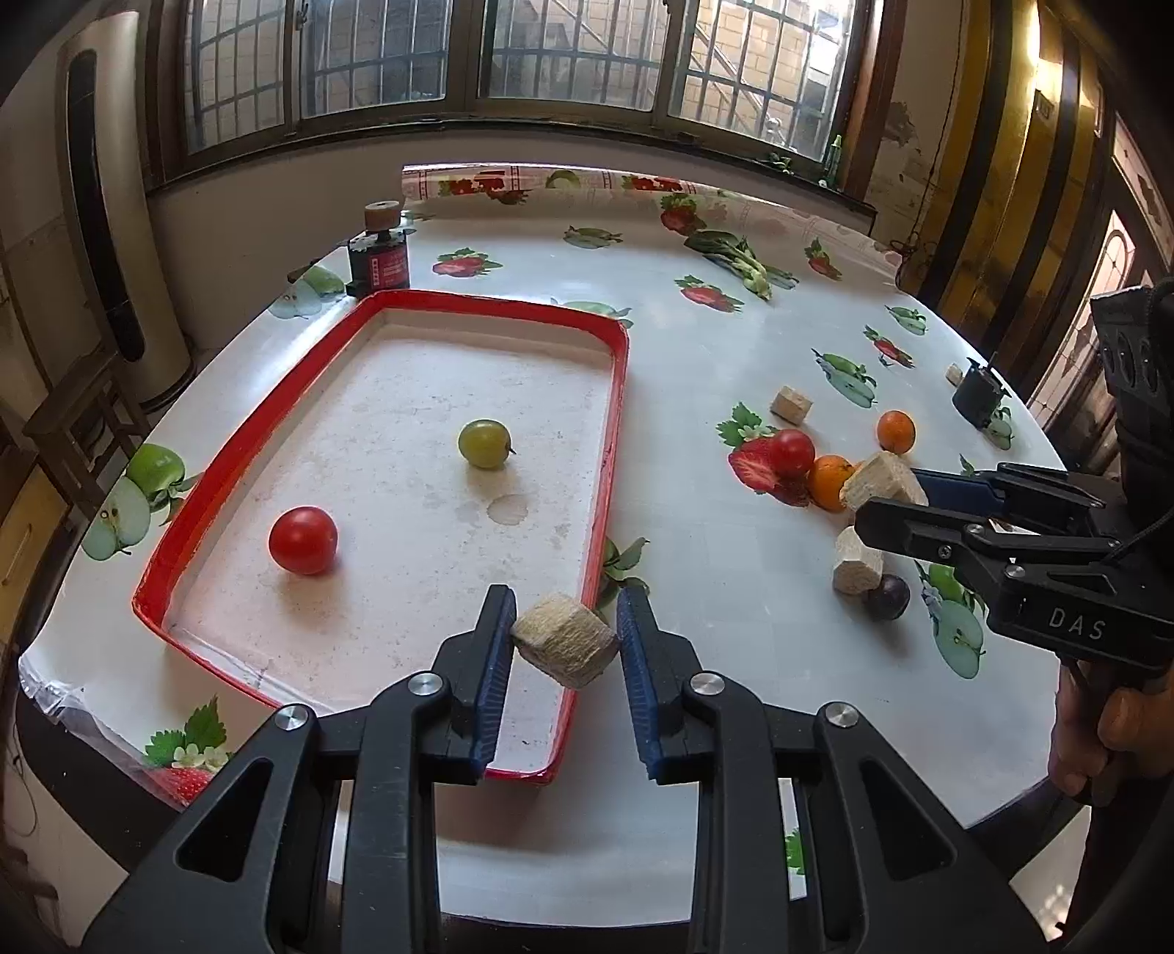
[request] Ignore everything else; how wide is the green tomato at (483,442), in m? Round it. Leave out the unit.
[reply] 0.03
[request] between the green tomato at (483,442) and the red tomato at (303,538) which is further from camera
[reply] green tomato
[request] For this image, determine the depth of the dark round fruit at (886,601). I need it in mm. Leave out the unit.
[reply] 189
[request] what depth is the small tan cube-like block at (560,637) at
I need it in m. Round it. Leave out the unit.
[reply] 0.11
